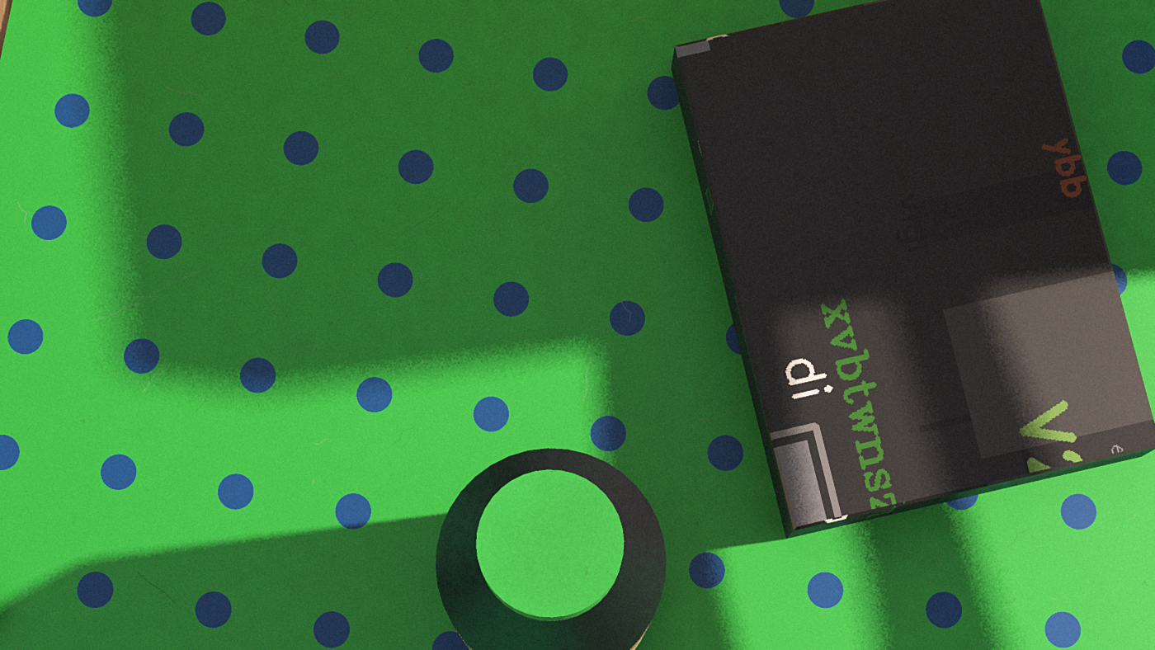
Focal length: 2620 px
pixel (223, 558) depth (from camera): 68.9 cm
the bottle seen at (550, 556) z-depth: 53.1 cm
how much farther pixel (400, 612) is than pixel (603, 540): 15.4 cm
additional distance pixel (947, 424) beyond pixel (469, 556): 11.3 cm
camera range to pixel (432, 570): 68.8 cm
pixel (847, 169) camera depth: 68.2 cm
